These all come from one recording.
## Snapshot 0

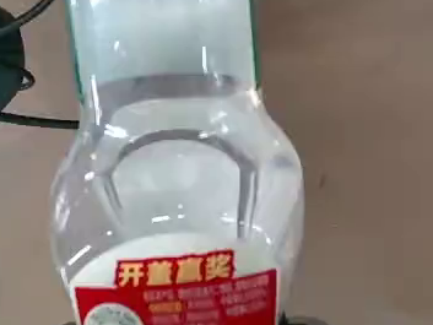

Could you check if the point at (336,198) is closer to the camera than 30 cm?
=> no
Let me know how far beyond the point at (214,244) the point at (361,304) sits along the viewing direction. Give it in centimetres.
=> The point at (361,304) sits 50.6 cm further back.
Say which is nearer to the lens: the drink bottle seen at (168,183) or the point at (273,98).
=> The drink bottle seen at (168,183).
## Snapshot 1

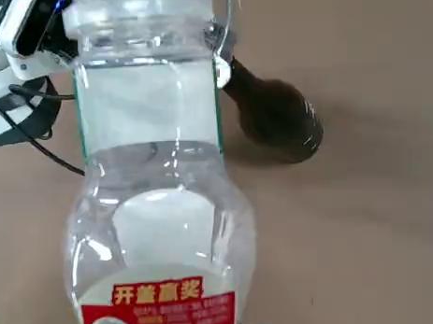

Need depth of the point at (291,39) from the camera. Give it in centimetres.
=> Its depth is about 60.8 cm.
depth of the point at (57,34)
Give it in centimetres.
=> Close to 34.0 cm.
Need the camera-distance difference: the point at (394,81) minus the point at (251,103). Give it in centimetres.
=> The point at (394,81) is farther by 14.6 cm.
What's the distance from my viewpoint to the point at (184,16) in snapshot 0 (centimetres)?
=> The camera is 9.3 cm from the point at (184,16) in snapshot 0.
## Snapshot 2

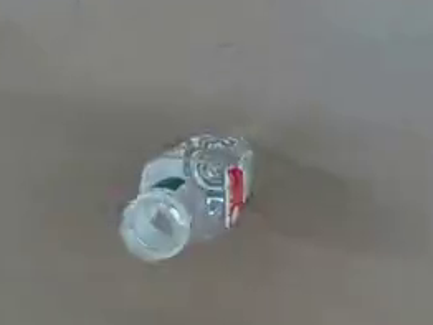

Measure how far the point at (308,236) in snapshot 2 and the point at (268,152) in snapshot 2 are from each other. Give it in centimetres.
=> My estimate is 8.2 cm.
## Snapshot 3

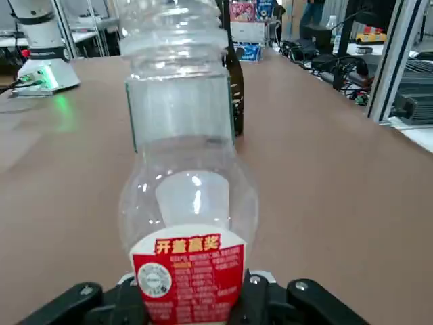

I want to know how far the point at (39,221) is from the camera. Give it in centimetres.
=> It's roughly 40.1 cm from the lens.
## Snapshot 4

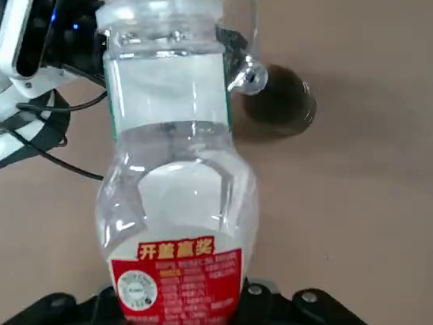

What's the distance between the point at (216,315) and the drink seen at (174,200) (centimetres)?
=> They're about 3.8 cm apart.
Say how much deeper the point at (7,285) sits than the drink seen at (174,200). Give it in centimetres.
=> By about 74.4 cm.
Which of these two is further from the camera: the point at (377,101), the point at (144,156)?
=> The point at (377,101).
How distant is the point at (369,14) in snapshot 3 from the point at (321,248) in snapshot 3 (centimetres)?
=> Straight line: 120.3 cm.
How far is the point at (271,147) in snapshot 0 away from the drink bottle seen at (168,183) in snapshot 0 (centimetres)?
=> Around 2.5 cm.
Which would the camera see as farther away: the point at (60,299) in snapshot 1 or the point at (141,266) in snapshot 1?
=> The point at (60,299) in snapshot 1 is further.
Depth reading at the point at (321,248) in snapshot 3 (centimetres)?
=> I'd estimate 34.1 cm.
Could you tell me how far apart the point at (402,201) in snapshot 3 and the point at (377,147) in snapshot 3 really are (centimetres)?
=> Close to 17.0 cm.
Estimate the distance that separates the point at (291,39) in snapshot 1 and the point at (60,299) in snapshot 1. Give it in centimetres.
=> ~67.3 cm
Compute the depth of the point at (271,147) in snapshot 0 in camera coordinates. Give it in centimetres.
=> Somewhere near 10.3 cm.
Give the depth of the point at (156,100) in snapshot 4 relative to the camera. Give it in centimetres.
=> About 9.6 cm from the camera.
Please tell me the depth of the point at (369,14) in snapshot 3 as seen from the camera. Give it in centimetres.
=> That's 112.0 cm.
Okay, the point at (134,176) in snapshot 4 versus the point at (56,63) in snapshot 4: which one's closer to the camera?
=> Closer: the point at (134,176) in snapshot 4
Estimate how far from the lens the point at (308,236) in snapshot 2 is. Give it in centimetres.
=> 56.6 cm or so.
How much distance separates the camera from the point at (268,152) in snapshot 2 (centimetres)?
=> Somewhere near 56.0 cm.
